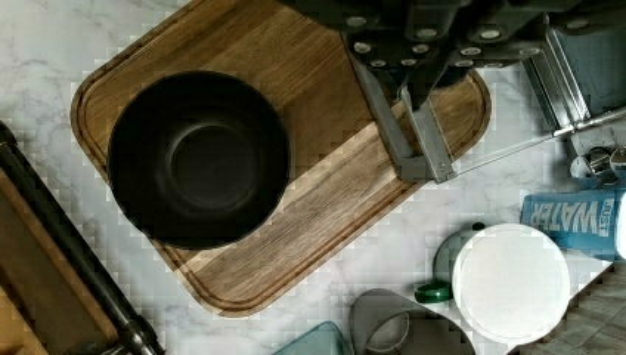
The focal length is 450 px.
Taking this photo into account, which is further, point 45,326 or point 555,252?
point 555,252

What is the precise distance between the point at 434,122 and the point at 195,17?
11.19 inches

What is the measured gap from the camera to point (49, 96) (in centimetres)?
50.8

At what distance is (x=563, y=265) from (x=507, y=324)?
3.04 inches

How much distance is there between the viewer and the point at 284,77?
505 millimetres

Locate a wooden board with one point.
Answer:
[318,215]

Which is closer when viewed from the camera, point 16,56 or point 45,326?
point 45,326

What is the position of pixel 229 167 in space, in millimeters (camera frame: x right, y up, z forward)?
(-97, 6, 489)

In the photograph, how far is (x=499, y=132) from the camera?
518 mm

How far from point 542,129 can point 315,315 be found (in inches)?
13.03

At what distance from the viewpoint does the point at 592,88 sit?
479 millimetres

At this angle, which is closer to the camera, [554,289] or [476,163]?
[554,289]

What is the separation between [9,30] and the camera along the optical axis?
0.51 metres

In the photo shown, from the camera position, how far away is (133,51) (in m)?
0.50

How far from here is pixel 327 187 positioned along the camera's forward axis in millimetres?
497

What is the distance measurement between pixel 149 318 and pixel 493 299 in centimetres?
35.4

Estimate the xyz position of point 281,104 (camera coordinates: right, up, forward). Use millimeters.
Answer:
(-43, 76, 503)

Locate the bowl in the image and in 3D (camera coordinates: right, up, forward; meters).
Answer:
(198, 157), at (-0.130, 0.017, 0.489)

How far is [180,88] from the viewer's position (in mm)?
448
